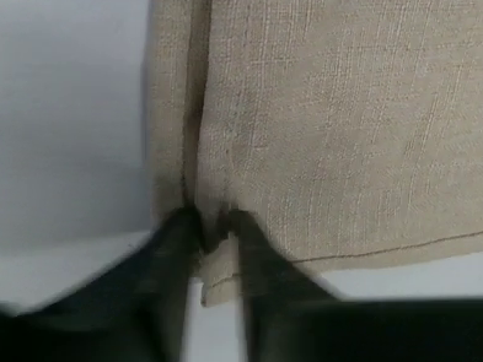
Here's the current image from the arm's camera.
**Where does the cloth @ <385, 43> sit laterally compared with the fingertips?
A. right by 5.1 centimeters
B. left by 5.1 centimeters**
A

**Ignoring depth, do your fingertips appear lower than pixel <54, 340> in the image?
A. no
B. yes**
A

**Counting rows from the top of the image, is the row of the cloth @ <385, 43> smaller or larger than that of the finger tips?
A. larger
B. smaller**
B

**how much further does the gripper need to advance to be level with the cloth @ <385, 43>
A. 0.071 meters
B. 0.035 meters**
B

